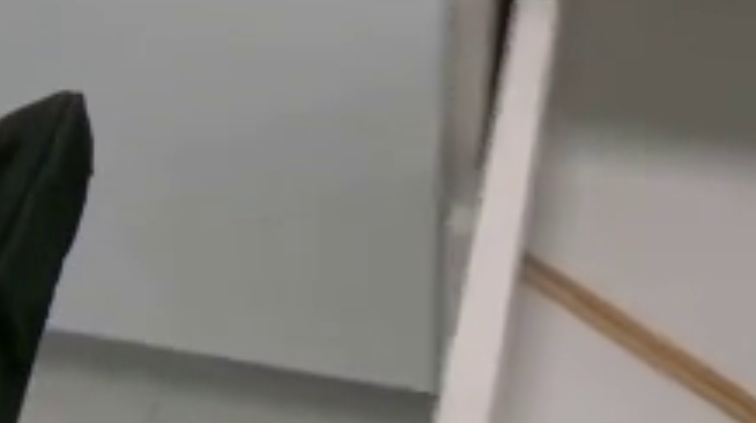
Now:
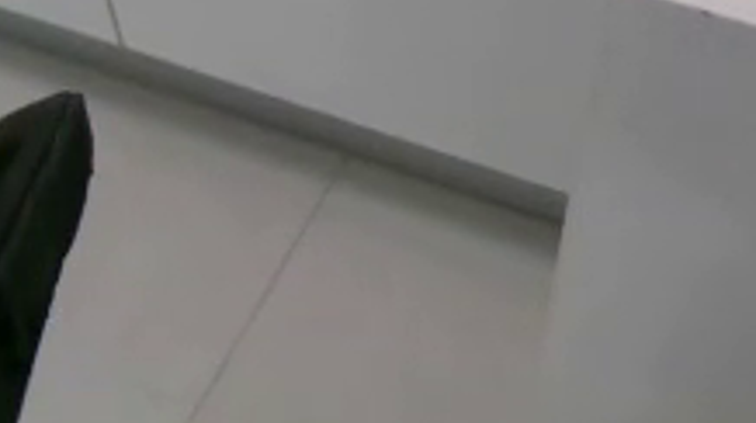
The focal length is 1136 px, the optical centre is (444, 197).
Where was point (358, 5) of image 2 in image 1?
[147, 262]
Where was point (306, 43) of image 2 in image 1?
[106, 293]
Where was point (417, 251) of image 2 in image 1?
out of view
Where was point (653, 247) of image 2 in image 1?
out of view
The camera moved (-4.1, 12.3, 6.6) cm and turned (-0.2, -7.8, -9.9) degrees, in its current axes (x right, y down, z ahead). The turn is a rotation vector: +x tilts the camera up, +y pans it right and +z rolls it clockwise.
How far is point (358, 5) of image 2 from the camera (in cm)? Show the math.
Same point in image 1: (147, 262)
Lens distortion: small
Without the rotation = (147, 262) rotated by (0.2, 7.8, 9.9) degrees = (301, 219)
Parallax in y = 219 - 5 = 214 px
Pixels from centre = 219 - 197 = 22 px
Depth = (focal length × move down - pixels from centre × move ahead) / parallax = (1136 × 12.3 - 22 × 6.6) / 214 = (13972.8 - 145.2) / 214 = 13827.6 / 214 = 64.6 cm
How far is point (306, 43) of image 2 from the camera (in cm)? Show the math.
Same point in image 1: (106, 293)
Lens distortion: small
Without the rotation = (106, 293) rotated by (0.2, 7.8, 9.9) degrees = (257, 242)
Parallax in y = 242 - 43 = 199 px
Pixels from centre = 242 - 197 = 45 px
Depth = (focal length × move down - pixels from centre × move ahead) / parallax = (1136 × 12.3 - 45 × 6.6) / 199 = (13972.8 - 297) / 199 = 13675.8 / 199 = 68.7 cm
